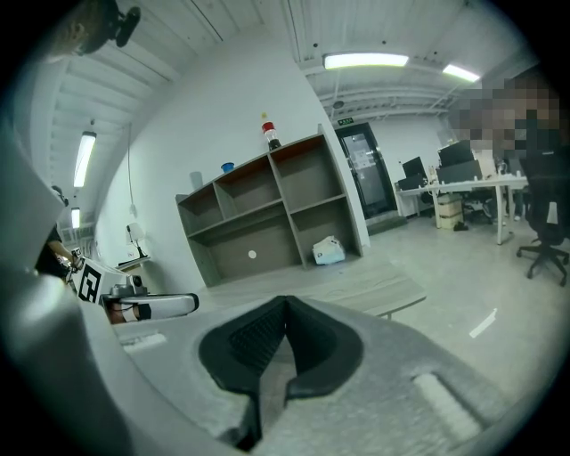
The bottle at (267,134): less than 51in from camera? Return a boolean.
true
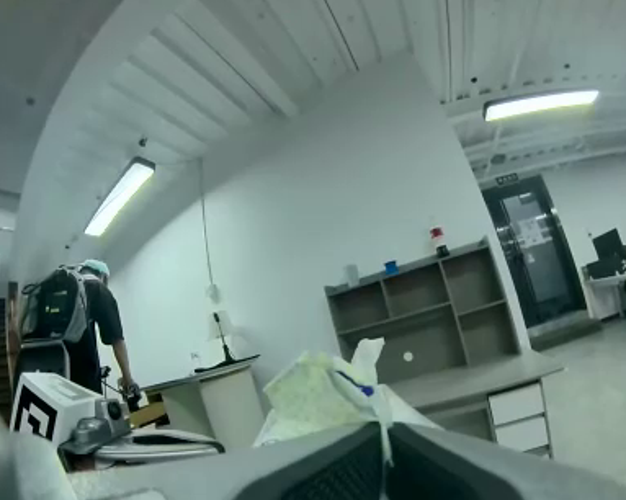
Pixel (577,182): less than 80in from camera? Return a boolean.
false
